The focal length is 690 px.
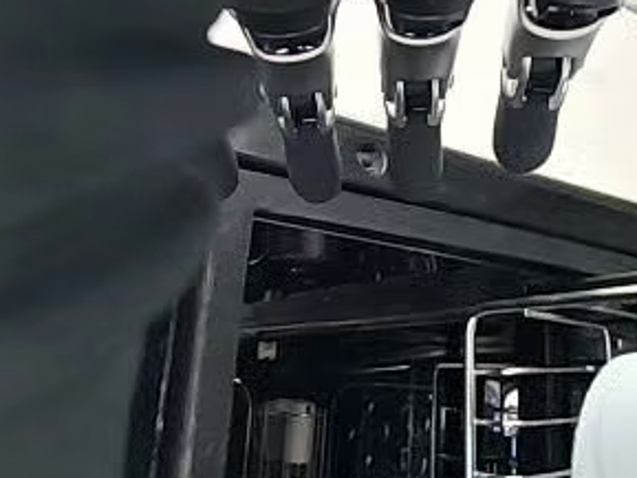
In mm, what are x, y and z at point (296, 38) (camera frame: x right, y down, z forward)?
(-4, -39, 131)

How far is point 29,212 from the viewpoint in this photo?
0.195 ft

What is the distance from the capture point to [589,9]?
12.1 centimetres

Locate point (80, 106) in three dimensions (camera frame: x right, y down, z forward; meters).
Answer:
(-0.020, -0.011, 0.058)

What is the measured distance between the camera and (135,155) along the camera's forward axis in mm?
63

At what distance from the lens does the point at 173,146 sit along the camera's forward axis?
6.6 cm

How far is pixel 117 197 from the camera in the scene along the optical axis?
0.211 feet

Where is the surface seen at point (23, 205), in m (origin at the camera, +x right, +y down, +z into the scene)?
(-0.025, -0.003, 0.059)

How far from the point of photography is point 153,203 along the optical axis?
68mm

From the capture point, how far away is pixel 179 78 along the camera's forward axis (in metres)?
0.063

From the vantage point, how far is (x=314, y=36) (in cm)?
13.1

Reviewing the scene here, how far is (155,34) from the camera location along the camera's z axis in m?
0.060
